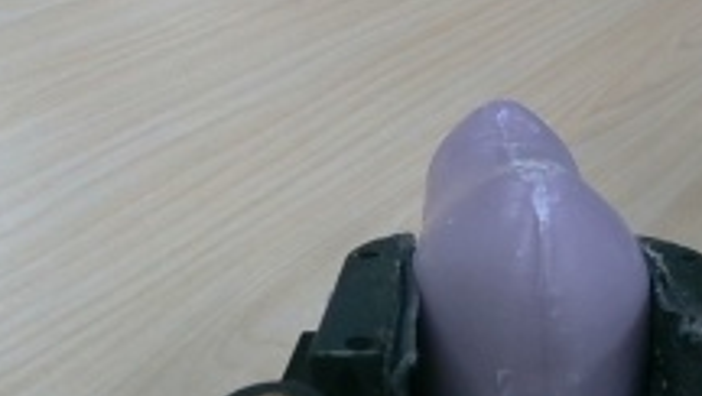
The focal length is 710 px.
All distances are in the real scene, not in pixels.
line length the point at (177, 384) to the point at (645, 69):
30 centimetres
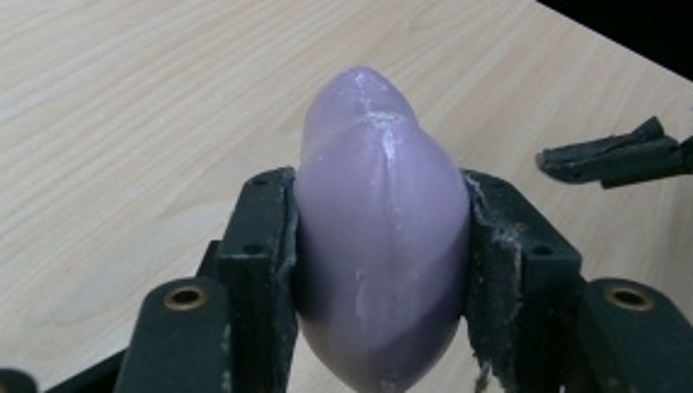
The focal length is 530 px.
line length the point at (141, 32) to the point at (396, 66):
17 centimetres
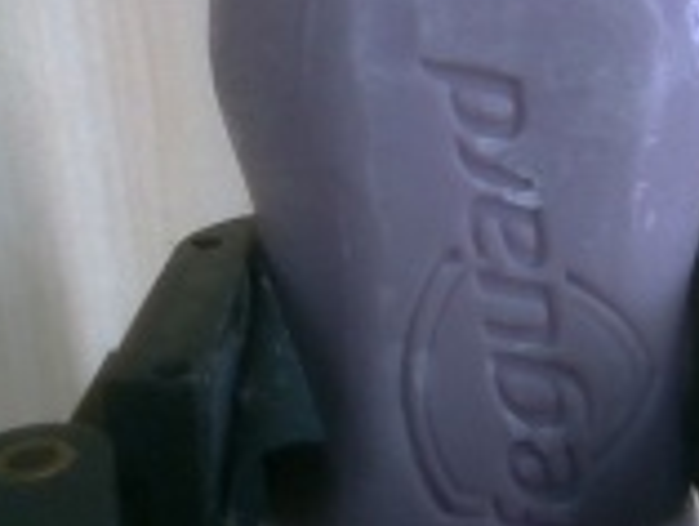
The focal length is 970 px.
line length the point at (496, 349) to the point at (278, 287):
2 centimetres
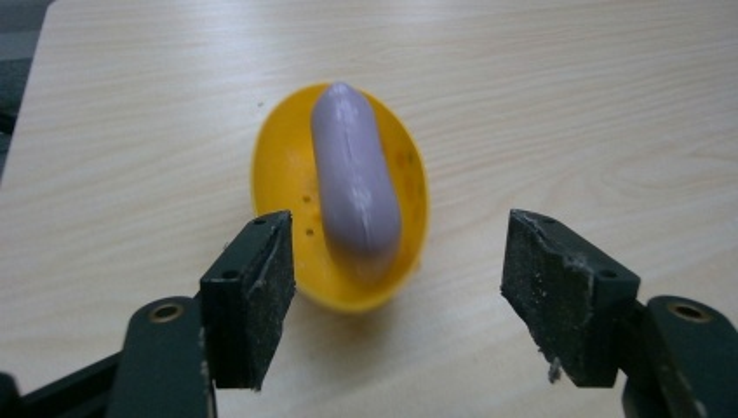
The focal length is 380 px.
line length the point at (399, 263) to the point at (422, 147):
12 centimetres
